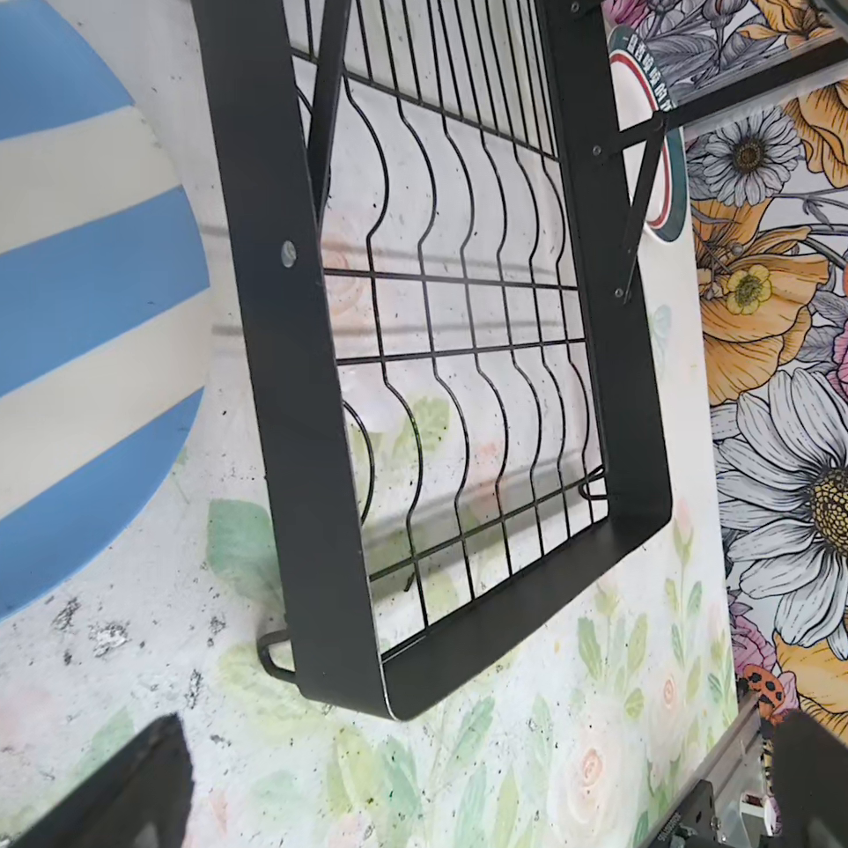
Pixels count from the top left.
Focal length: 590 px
is the dish rack at x=421, y=141 on the right or left of the robot hand in this shot?
Left.
As seen in this image, should the gripper go down or up to line up with the dish rack at x=421, y=141?
Up.
